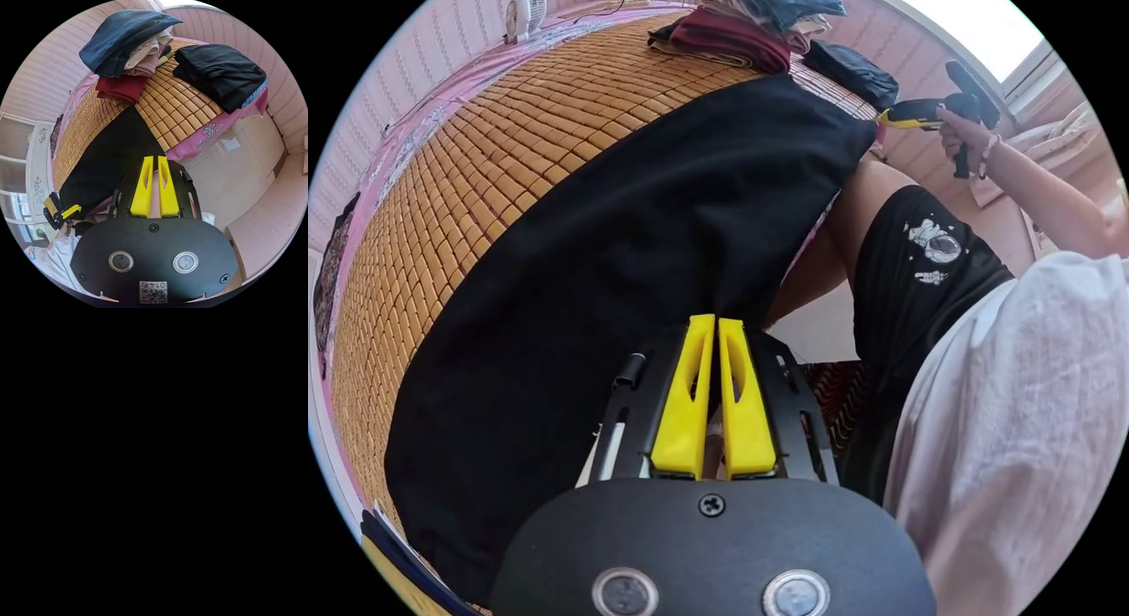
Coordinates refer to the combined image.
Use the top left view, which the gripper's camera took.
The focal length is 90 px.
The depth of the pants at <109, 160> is 317mm.
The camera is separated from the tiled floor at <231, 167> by 593mm.
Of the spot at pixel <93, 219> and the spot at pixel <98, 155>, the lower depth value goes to the spot at pixel <98, 155>.
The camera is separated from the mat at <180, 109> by 228mm.
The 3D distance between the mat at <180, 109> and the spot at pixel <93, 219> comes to 928mm.
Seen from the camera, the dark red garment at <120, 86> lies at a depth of 245mm.
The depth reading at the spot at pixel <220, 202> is 586mm.
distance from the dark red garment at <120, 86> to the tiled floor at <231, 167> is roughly 900mm
